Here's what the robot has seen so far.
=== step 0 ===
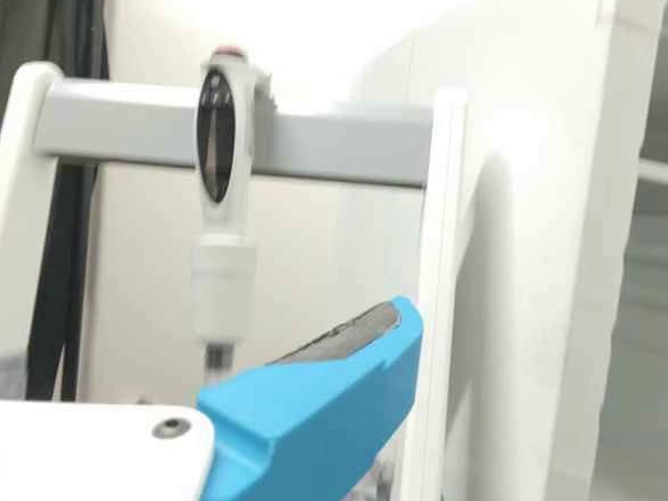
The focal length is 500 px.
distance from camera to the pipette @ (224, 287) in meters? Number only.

0.267

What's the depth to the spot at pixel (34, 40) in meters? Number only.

0.983

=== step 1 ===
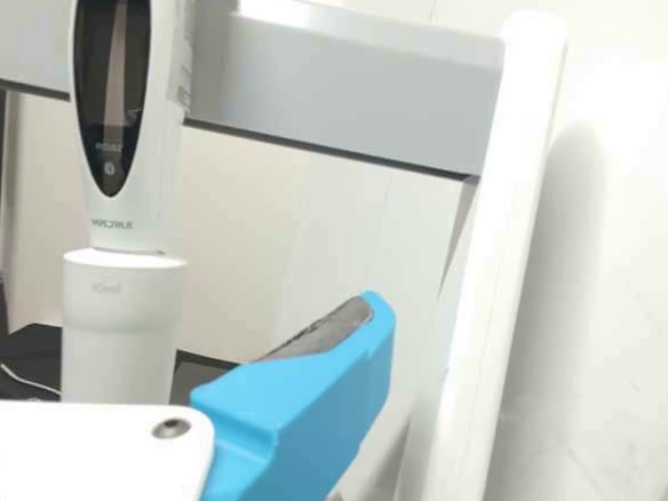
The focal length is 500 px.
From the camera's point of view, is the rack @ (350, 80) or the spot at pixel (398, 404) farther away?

spot at pixel (398, 404)

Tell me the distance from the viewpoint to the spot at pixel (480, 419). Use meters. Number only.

0.172

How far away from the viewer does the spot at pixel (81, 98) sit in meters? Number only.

0.144

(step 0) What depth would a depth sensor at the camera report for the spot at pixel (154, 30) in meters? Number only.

1.063

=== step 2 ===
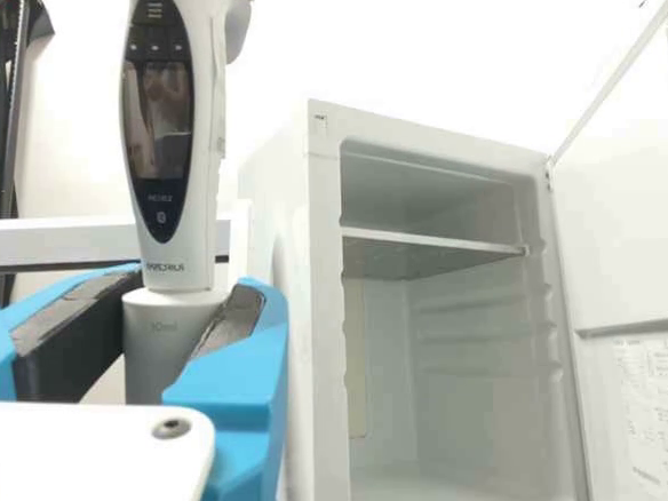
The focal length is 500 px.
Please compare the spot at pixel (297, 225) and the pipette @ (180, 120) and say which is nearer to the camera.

pipette @ (180, 120)

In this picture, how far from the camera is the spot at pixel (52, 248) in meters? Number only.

0.475

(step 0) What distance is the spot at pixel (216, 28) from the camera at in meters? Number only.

1.036

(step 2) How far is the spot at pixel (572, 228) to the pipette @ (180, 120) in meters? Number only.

0.542

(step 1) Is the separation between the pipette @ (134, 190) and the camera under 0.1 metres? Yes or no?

No

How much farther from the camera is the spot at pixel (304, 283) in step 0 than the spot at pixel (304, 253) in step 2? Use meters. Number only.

0.603

